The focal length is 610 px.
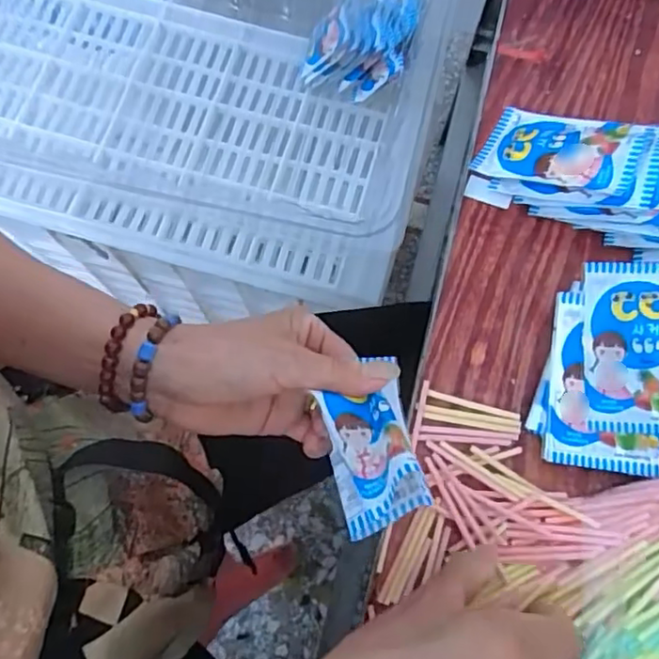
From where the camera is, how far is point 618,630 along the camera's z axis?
1.065 feet

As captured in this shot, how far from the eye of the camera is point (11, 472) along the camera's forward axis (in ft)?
0.946

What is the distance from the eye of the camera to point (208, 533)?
18.61 inches

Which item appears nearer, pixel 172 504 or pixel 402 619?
pixel 402 619

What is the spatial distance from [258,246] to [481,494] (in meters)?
0.374

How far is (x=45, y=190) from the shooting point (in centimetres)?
65.0

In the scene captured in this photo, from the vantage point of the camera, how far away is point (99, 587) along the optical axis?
0.357m

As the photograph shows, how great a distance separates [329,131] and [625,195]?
1.250 ft

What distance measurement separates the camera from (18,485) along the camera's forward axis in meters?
0.288

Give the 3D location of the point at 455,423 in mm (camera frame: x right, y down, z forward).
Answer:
(79, 58, 382)

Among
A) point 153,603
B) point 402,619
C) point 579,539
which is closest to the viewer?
point 402,619

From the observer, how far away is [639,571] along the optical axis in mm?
333

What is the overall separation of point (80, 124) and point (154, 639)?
1.786 feet

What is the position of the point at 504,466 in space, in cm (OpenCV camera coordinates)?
(10.6, 8.3, 37.2)

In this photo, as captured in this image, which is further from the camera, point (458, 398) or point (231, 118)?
point (231, 118)

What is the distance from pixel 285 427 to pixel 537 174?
0.765 feet

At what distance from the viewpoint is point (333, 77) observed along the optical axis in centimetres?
66.9

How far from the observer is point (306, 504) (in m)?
0.968

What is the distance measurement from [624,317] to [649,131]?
12.2 cm

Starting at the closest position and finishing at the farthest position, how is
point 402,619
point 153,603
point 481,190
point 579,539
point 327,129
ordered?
point 402,619 → point 579,539 → point 153,603 → point 481,190 → point 327,129

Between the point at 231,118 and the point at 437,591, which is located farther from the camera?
the point at 231,118

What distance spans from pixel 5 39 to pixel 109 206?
0.264 meters

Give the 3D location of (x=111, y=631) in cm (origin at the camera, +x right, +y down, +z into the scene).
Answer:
(-12.2, 16.8, 35.6)
